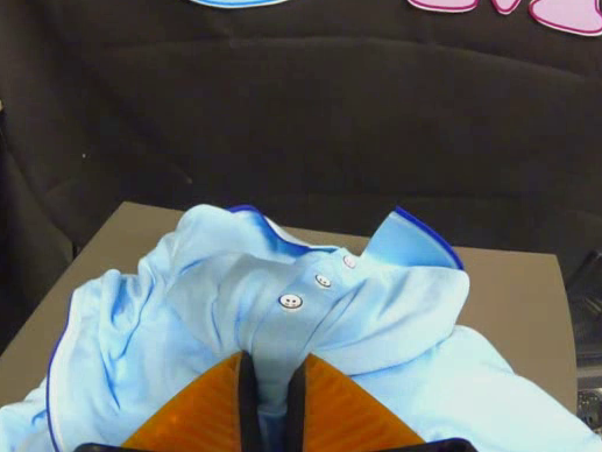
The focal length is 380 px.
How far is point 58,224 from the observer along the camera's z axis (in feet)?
3.205

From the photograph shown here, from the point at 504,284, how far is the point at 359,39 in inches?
19.86

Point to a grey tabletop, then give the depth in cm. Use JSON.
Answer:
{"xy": [512, 287], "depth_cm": 25.1}

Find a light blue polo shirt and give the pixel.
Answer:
(268, 310)

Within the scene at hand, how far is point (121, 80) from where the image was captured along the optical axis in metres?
0.671

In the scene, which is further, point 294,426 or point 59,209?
point 59,209

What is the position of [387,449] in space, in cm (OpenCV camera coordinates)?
(2.2, 6.5, 7.9)

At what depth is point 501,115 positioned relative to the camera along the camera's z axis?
0.605m

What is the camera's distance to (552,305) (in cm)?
23.2

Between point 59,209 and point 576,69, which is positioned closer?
point 576,69

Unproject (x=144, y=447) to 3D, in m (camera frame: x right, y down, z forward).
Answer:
(-0.038, 0.067, 0.076)

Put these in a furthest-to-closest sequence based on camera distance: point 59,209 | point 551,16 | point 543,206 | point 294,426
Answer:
point 59,209 > point 543,206 > point 551,16 > point 294,426

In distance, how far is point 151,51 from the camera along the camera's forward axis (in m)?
0.614

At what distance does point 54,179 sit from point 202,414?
1031 mm

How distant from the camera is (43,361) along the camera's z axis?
192 mm

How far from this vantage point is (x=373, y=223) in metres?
0.846

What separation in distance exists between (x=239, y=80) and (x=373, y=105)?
249 millimetres

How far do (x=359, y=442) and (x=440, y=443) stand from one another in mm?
22

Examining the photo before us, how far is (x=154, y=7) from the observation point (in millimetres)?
540
